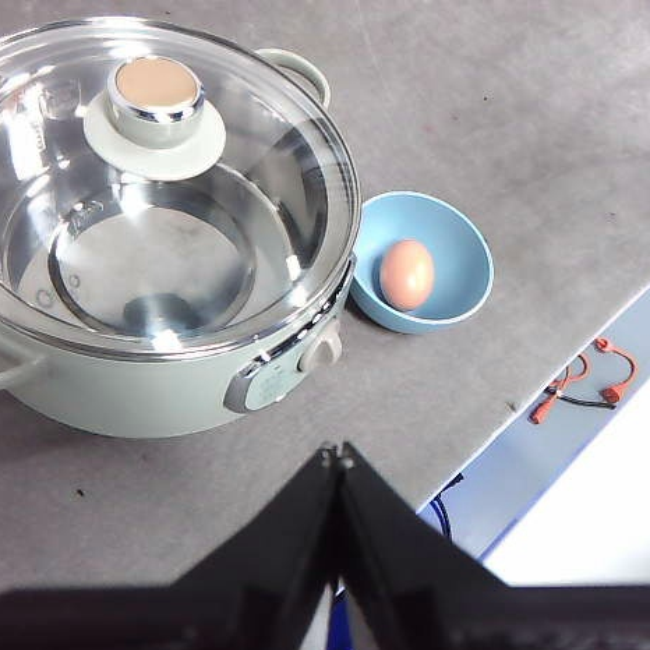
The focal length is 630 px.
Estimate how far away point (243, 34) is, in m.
0.626
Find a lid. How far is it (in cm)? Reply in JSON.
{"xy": [148, 237], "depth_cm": 45.6}
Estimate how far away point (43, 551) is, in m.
0.383
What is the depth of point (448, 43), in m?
0.689
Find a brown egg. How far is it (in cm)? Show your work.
Position in the image: (407, 265)
Endpoints: (380, 275), (434, 275)
Size in pixels = 434 - 380 = 54 px
Physical size ≈ 4.3 cm
Distance from the camera = focal length * physical size / size in pixels = 630 * 4.3 / 54 = 50.2 cm
